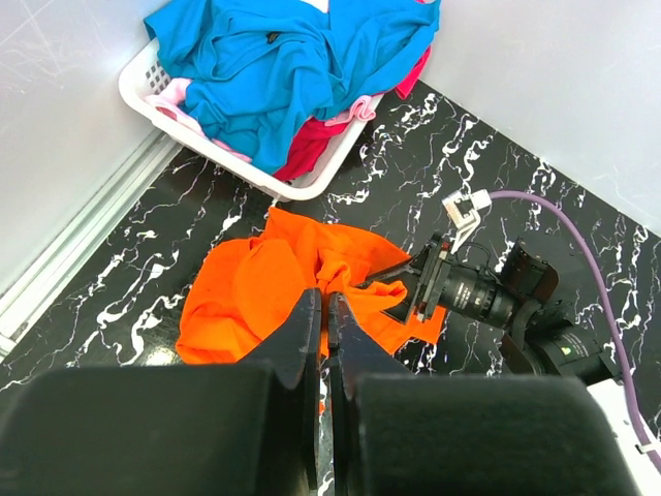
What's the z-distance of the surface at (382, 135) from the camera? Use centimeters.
63.9 cm
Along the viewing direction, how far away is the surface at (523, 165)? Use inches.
27.5 in
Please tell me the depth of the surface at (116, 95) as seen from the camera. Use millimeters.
460 mm
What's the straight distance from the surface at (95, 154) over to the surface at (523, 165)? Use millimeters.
657 mm
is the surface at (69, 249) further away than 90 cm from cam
No
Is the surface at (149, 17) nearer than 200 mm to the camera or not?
No
